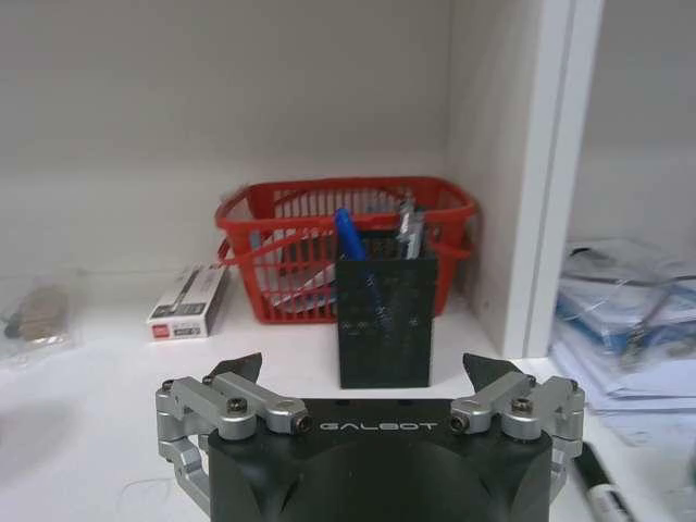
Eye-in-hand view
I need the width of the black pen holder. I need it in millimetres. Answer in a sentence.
I'd put it at 69 millimeters.
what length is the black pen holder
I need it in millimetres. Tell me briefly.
Maybe 127 millimeters.
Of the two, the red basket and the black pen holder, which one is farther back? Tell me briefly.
The red basket, by depth.
